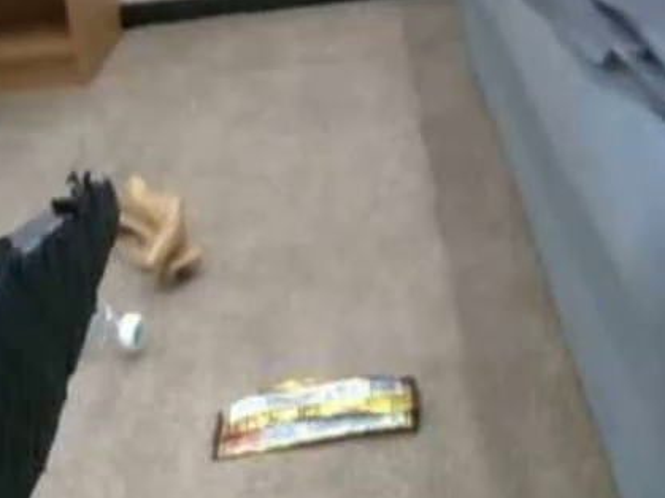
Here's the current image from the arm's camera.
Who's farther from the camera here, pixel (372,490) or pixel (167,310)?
pixel (167,310)
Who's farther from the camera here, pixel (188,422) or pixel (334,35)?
pixel (334,35)
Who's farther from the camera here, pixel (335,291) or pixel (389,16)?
pixel (389,16)
